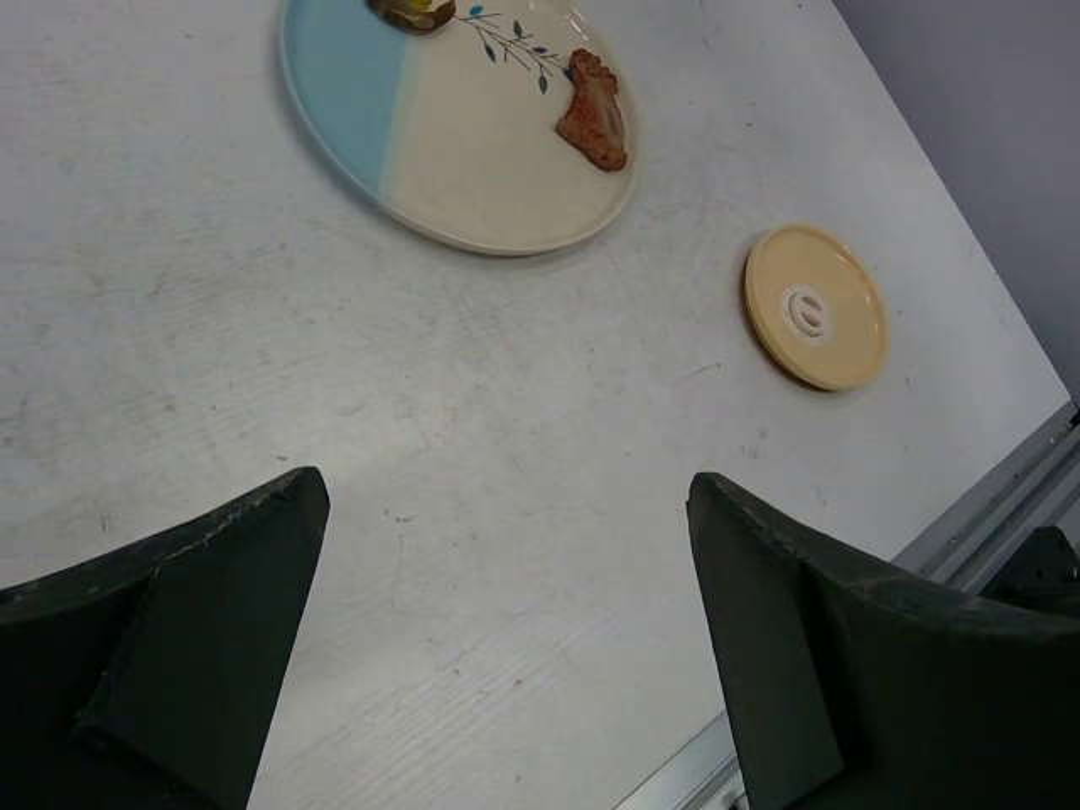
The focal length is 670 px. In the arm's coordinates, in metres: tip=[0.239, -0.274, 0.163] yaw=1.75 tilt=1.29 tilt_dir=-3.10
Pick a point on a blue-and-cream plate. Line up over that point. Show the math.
Blue-and-cream plate: at (436, 122)
Spot straight below the gripper: (360, 569)
Gap right in the image ≈ 0.014 m
Gap up in the image ≈ 0.231 m
Image right, in the arm's axes = (cos(yaw), sin(yaw)) = (cos(1.75), sin(1.75)) = (-0.178, 0.984)
Image up, in the arm's axes = (-sin(yaw), cos(yaw)) = (-0.984, -0.178)
Move = gap right × image right + gap up × image up = 0.014 × (-0.178, 0.984) + 0.231 × (-0.984, -0.178) = (-0.230, -0.027) m
Target = tip + move = (0.239, -0.274) + (-0.230, -0.027) = (0.009, -0.301) m
Length of the move = √((-0.230)² + (-0.027)²) = 0.232 m
Lined up already (within 0.02 m)? 0.232 ≥ 0.02, so no
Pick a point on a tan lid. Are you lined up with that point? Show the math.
Tan lid: at (819, 316)
Spot straight below the gripper: (360, 569)
Gap right in the image ≈ 0.271 m
Gap up in the image ≈ 0.172 m
Image right, in the arm's axes = (cos(yaw), sin(yaw)) = (cos(1.75), sin(1.75)) = (-0.178, 0.984)
Image up, in the arm's axes = (-sin(yaw), cos(yaw)) = (-0.984, -0.178)
Move = gap right × image right + gap up × image up = 0.271 × (-0.178, 0.984) + 0.172 × (-0.984, -0.178) = (-0.217, 0.236) m
Target = tip + move = (0.239, -0.274) + (-0.217, 0.236) = (0.022, -0.038) m
Length of the move = √((-0.217)² + 0.236²) = 0.321 m
Lined up (within 0.02 m)? 0.321 ≥ 0.02, so no
